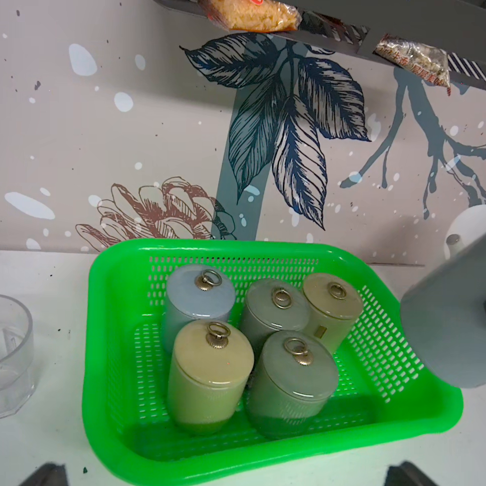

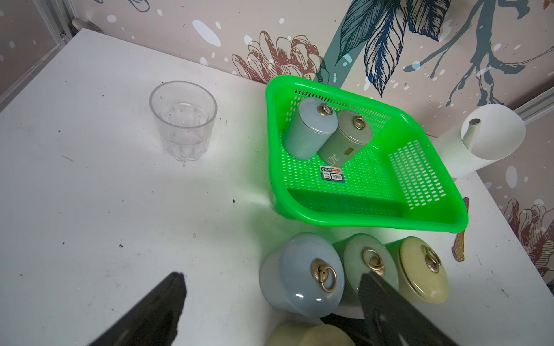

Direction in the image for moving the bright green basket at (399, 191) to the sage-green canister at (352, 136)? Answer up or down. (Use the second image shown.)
up
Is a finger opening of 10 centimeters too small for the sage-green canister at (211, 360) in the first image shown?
no
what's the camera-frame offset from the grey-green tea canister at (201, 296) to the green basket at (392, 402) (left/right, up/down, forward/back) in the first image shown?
right: 23 centimeters, down: 12 centimeters, forward: 5 centimeters
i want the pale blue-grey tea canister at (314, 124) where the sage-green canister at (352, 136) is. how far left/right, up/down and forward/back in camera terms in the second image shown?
right: 7 centimeters, down: 2 centimeters, forward: 2 centimeters
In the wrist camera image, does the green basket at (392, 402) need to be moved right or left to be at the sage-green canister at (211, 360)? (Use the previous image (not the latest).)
left
